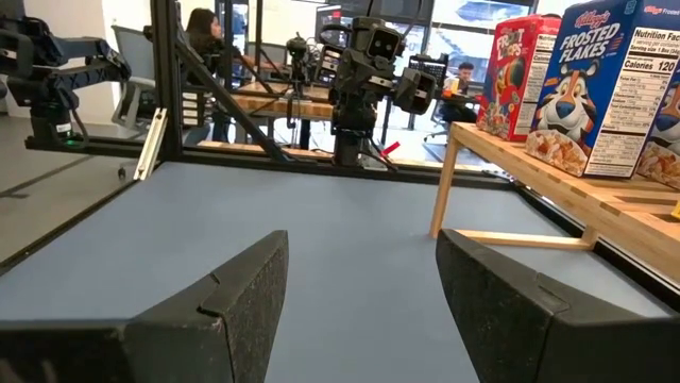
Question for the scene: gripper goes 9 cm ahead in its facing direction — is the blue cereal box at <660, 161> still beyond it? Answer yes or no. Yes.
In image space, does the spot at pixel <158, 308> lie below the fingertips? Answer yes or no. Yes.
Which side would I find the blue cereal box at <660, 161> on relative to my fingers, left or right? Right for the blue cereal box at <660, 161>.
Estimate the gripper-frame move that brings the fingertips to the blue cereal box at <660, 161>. Go 25.0 cm to the right, 2.0 cm down and 17.1 cm forward.
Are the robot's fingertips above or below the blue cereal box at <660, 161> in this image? In the image, the robot's fingertips are below the blue cereal box at <660, 161>.
